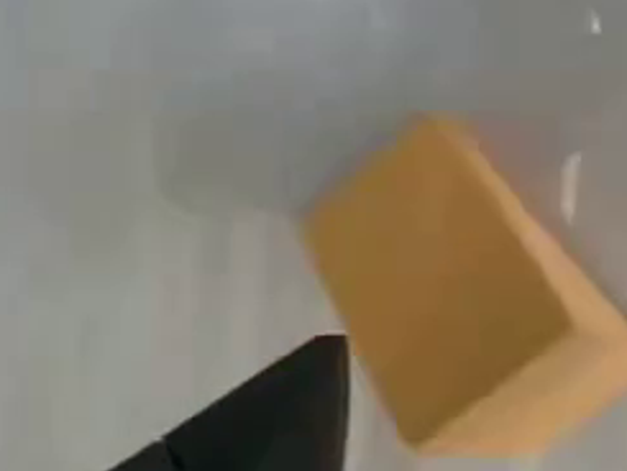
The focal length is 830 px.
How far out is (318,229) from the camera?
130 millimetres

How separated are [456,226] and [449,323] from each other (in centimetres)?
1.4

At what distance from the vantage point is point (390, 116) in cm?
12.8

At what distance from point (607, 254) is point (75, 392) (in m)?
0.094

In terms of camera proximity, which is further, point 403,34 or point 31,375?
point 31,375

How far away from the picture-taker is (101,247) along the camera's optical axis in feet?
0.471

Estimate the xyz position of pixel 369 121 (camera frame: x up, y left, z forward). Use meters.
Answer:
(0.018, -0.009, 0.129)

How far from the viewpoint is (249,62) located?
0.423 feet

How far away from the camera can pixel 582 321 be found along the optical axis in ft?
0.338

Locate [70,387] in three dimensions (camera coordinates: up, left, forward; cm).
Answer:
(-2.6, 4.1, 15.4)

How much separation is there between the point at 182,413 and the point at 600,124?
87 millimetres

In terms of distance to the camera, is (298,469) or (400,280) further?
(400,280)

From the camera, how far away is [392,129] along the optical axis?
129mm

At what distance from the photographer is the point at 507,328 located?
0.348 ft

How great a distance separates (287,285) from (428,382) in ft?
0.122

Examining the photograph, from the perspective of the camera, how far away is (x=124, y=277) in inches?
5.71

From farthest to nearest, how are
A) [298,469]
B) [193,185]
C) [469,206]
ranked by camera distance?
[193,185]
[469,206]
[298,469]

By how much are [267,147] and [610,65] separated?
0.054 metres

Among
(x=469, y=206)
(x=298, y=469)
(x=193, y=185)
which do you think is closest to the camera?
(x=298, y=469)

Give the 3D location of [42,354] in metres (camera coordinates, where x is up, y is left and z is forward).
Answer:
(-0.020, 0.045, 0.152)

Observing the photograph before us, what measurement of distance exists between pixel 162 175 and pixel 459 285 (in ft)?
0.172

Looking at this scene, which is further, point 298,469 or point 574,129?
point 574,129

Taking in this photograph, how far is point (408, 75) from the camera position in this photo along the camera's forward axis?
0.126m
